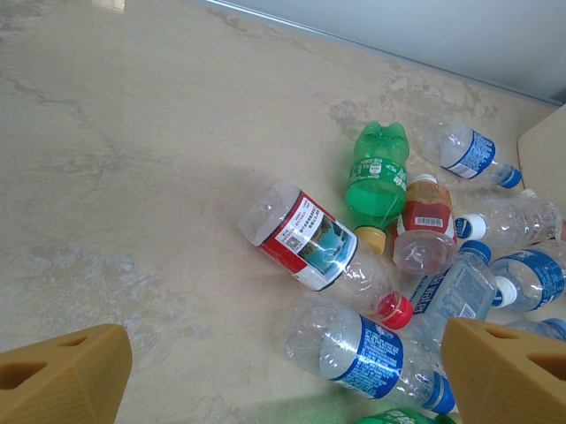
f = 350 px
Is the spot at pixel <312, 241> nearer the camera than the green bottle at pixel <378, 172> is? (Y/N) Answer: Y
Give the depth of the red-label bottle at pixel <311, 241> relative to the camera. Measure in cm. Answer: ~27.2cm
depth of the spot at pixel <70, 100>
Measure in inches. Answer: ~12.4in
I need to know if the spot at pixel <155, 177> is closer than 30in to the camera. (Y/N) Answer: Y
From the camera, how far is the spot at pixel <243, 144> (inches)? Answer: ~14.6in
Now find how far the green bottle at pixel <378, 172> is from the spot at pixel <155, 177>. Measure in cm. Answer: ~21.5cm
